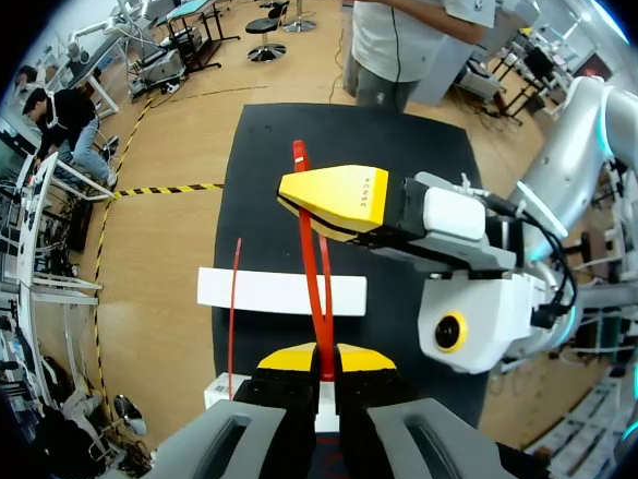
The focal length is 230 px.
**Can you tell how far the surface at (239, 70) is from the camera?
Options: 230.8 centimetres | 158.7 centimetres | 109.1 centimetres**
158.7 centimetres

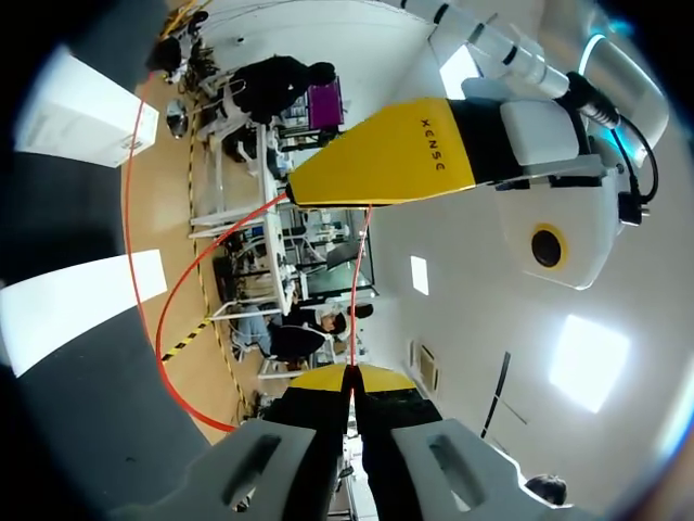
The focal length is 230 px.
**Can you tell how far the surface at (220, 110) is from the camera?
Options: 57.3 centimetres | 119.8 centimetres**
119.8 centimetres

